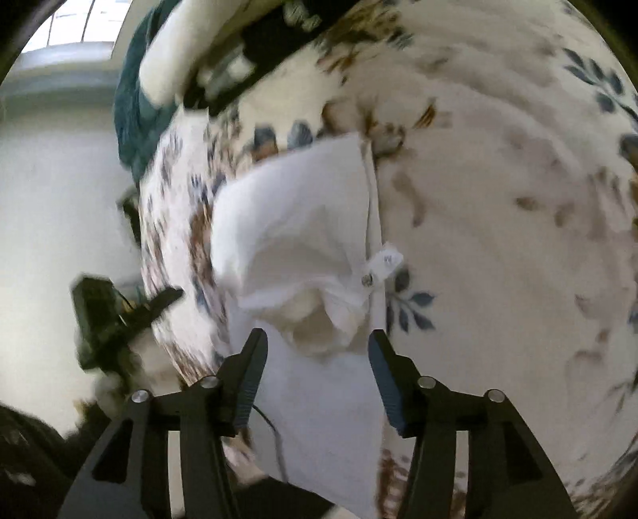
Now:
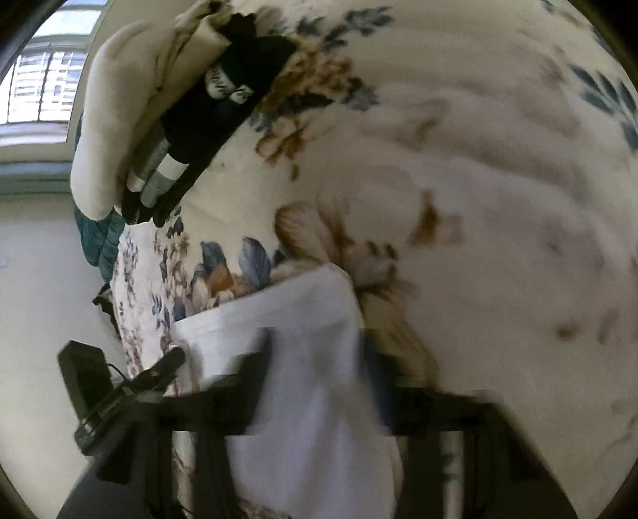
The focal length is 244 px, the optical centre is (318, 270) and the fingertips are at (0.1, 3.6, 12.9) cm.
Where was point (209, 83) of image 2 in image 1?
[288, 10]
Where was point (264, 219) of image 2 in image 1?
[314, 109]
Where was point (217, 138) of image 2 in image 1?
[285, 50]
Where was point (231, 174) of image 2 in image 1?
[292, 78]
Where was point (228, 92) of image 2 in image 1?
[301, 20]
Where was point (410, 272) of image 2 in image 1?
[413, 144]
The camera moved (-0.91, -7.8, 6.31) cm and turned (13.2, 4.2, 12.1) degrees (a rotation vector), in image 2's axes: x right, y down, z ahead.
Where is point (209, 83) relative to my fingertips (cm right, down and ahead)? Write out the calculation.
Same point in image 1: (288, 10)
Lens distortion: too large to triangulate
Estimated depth ≈ 18.0 cm
Right of the camera ≈ -11.4 cm
Down from the camera ≈ -19.5 cm
From the fingertips = (right, down, depth) − fingertips = (-11.4, -19.5, 18.0) − (0.1, 3.6, 12.9) = (-11.5, -23.1, 5.1) cm
Between the fingers? no
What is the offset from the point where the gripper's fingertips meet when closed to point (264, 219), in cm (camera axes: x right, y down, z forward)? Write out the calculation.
Same point in image 1: (314, 109)
Lens distortion: too large to triangulate
Estimated depth ≈ 21.0 cm
Right of the camera ≈ -4.8 cm
Down from the camera ≈ -4.5 cm
From the fingertips = (right, down, depth) − fingertips = (-4.8, -4.5, 21.0) − (0.1, 3.6, 12.9) = (-4.9, -8.1, 8.1) cm
Between the fingers? no
